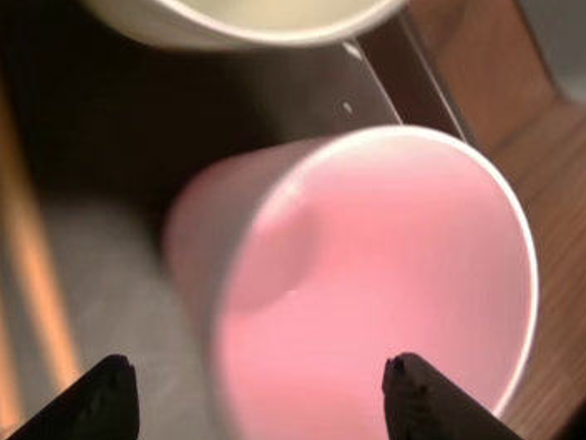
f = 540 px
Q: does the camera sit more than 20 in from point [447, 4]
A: no
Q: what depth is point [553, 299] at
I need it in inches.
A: Its depth is about 10.1 in.
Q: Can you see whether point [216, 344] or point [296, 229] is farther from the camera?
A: Point [296, 229] is farther.
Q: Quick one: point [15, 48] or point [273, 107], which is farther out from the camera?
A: Probably point [273, 107].
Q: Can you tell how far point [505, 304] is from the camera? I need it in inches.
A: It's 5.3 in away.
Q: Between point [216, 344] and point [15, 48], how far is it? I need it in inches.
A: Around 4.1 in, point to point.
